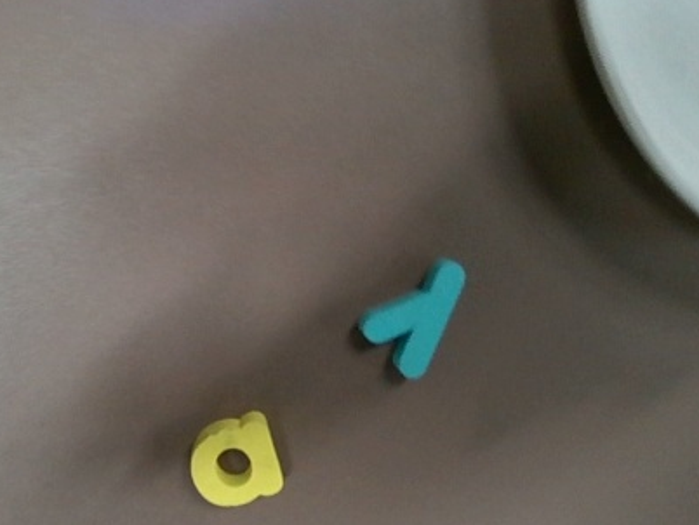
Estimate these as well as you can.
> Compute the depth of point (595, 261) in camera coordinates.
Looks like 20.9 cm.
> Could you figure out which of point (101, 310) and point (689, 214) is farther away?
Point (689, 214) is farther.
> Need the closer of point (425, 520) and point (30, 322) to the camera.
Point (30, 322) is closest.
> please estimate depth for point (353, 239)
Roughly 19.3 cm.
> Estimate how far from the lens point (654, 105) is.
Its depth is about 18.9 cm.
